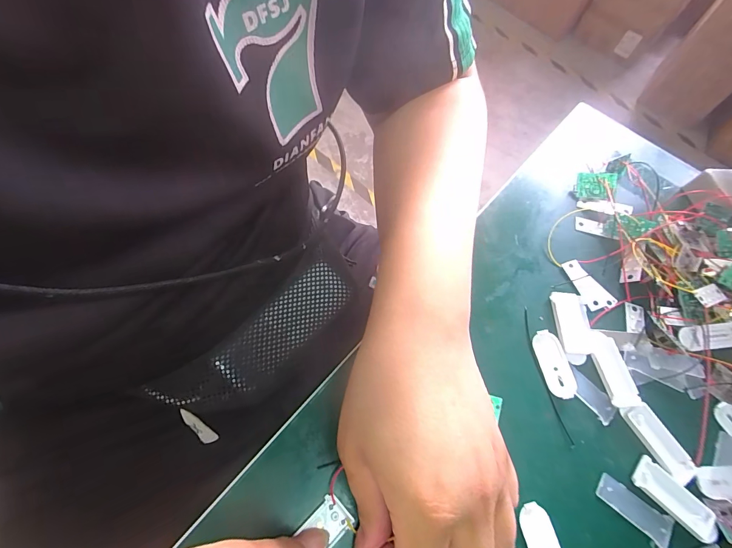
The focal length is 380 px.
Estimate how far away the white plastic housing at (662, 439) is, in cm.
26.5
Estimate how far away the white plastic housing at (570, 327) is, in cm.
30.3
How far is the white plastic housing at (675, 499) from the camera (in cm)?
25.0
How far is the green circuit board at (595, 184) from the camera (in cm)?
37.1
